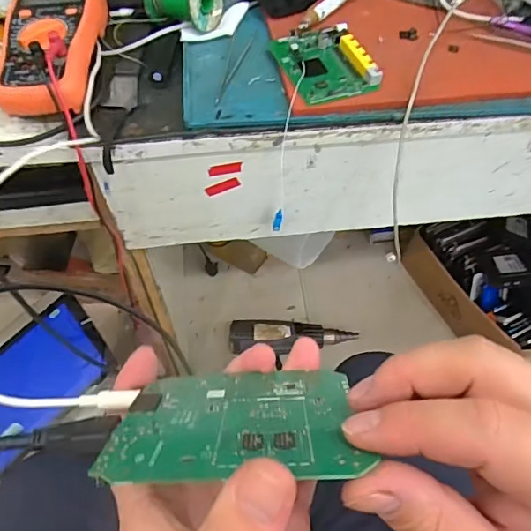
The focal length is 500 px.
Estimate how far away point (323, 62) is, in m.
0.499
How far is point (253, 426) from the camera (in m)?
0.206
